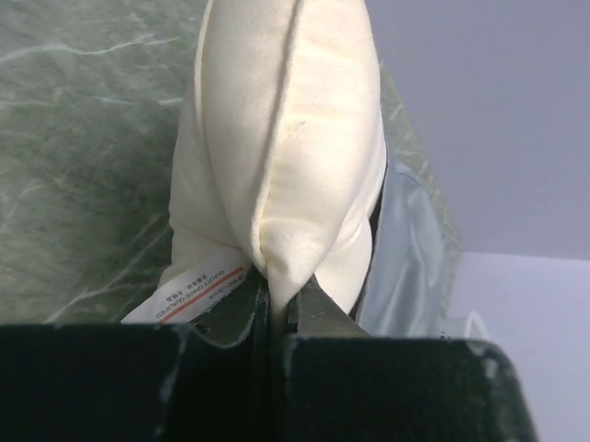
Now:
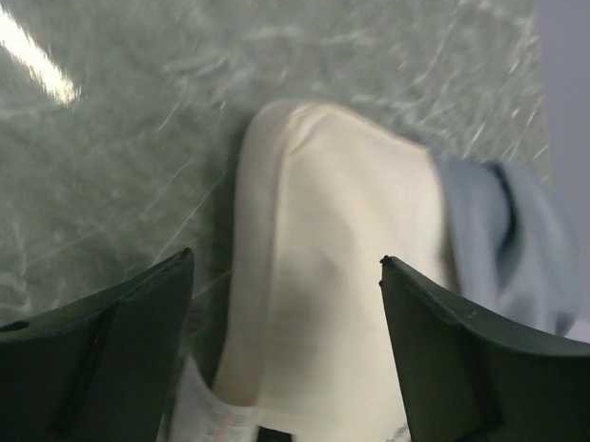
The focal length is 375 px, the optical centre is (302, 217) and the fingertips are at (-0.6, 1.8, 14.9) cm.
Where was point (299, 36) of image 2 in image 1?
[65, 49]
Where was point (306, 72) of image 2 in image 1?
[90, 86]
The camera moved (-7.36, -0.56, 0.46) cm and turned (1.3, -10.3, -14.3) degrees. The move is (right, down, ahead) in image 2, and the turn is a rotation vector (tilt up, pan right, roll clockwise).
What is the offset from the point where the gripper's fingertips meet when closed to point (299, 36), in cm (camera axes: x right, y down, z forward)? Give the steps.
Match in image 1: (65, 49)
Lens distortion: small
With the camera's turn undone = (65, 49) rotated by (-1.3, 10.3, 14.3) degrees = (194, 31)
Parallax in x = 194 - 299 = -105 px
Pixels from centre = 194 - 302 = -108 px
Depth = (focal length * move right - pixels from centre * move ahead) / parallax = (375 * (-7.36) - (-108) * 0.46) / (-105) = (-2760 - (-49.68)) / (-105) = -2710.32 / (-105) = 25.8 cm
Right of the camera = (x - centre x) * depth / focal length = (299 - 302) * 25.8 / 375 = -0.2 cm
Down from the camera = (y - centre y) * depth / focal length = (36 - 217) * 25.8 / 375 = -12.5 cm
Offset = (right, down, depth) - fingertips = (-0.2, -12.5, 25.8) - (-0.6, 1.8, 14.9) = (0.4, -14.3, 10.9) cm
Is that point where the fingertips would close? no
